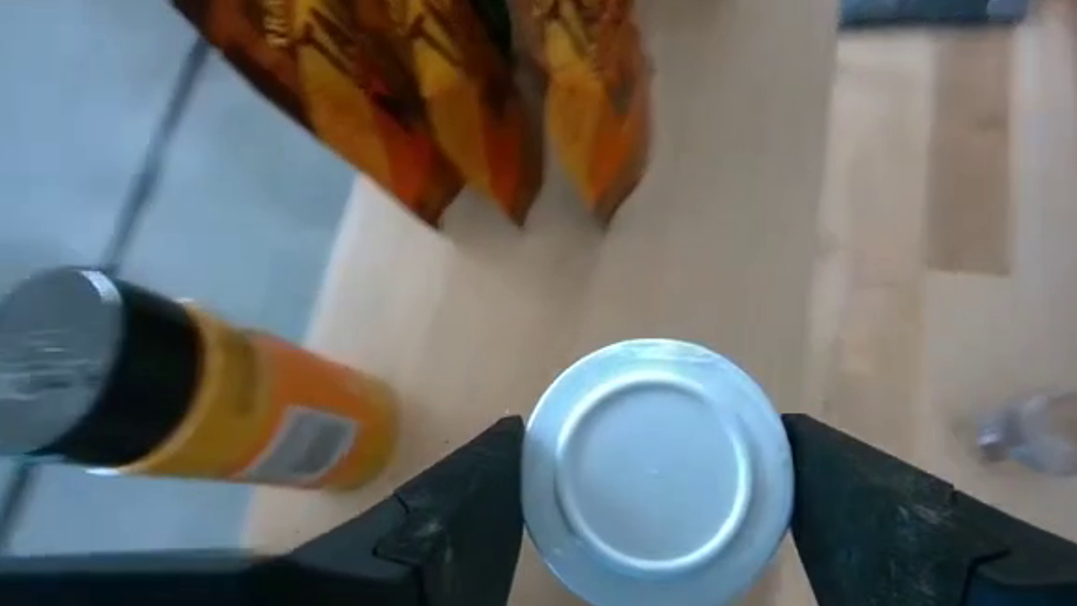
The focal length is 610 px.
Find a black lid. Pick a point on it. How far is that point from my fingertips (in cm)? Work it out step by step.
Where the fingertips would meet: at (658, 442), depth ≈ 11.0 cm
Black lid: at (101, 352), depth ≈ 12.8 cm
Ahead = object depth - fingertip depth = 12.8 - 11.0 = 1.8 cm
Right of the fingertips ≈ -11.7 cm
Down from the fingertips ≈ -1.6 cm
Total distance = √(ahead² + right² + down²) = √(1.8² + (-11.7)² + (-1.6)²) = 11.9 cm
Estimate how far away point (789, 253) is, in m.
0.22
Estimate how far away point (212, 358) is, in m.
0.15
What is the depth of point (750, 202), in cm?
22.5
